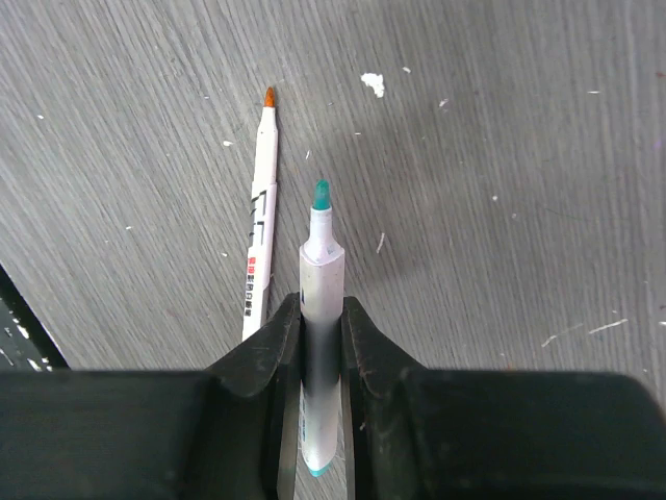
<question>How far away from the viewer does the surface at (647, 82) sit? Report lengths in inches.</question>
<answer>5.9</answer>
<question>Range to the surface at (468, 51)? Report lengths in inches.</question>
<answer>5.9</answer>
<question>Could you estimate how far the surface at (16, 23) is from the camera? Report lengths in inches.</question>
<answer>6.1</answer>
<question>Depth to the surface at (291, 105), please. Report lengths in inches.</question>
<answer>6.3</answer>
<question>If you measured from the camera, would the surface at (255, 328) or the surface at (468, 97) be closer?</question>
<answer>surface at (468, 97)</answer>
